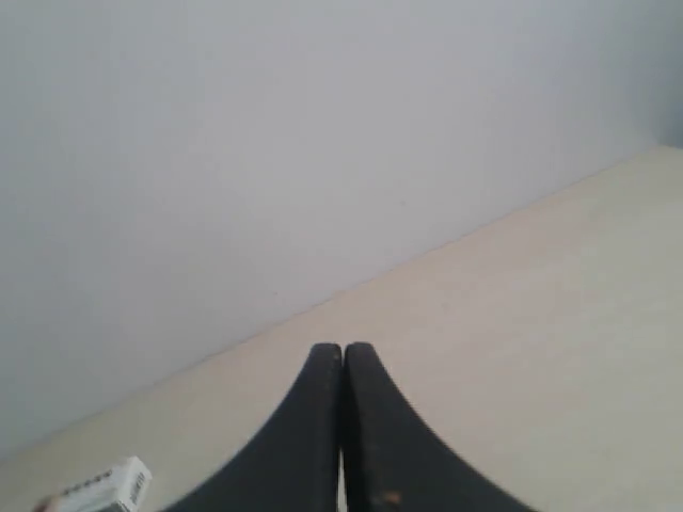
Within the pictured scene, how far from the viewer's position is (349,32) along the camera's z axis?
0.597 m

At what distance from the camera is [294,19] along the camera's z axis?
0.584 meters

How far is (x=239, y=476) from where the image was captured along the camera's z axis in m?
0.068

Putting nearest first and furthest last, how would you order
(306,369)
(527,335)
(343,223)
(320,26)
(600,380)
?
(306,369), (600,380), (527,335), (320,26), (343,223)

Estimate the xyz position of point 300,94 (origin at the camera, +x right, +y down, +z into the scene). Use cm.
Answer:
(-4.6, -16.5, 61.7)

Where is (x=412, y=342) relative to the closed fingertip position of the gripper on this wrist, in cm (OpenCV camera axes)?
(7.4, 7.8, 42.7)

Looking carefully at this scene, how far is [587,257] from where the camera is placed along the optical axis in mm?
542

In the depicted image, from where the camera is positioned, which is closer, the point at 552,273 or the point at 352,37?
the point at 552,273

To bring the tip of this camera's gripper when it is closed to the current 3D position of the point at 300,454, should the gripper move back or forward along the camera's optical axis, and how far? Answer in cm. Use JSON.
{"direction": "back", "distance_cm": 4.7}

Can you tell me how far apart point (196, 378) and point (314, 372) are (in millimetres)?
649

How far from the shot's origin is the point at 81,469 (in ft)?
2.063

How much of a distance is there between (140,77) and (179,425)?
15.74 inches

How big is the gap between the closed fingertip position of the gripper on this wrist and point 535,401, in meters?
0.334

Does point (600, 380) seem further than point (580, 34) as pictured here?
No

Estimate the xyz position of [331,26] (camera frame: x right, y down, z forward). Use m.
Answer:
(-0.010, -0.234, 0.592)

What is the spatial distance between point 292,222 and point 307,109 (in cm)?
14.4

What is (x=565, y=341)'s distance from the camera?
1.467ft

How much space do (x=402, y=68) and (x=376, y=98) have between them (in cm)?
4.5

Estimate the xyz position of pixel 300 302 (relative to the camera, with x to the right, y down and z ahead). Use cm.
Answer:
(-5.4, 9.2, 71.8)

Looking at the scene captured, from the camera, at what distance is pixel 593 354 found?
42.0 centimetres

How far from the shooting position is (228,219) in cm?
66.6

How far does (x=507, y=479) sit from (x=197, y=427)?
365 mm

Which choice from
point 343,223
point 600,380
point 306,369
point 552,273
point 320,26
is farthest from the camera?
point 343,223

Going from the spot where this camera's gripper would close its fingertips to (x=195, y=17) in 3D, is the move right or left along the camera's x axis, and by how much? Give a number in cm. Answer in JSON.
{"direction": "left", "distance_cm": 15.7}

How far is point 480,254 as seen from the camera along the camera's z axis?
2.123ft

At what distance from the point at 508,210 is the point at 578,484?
1.381ft

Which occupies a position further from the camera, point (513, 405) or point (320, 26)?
point (320, 26)
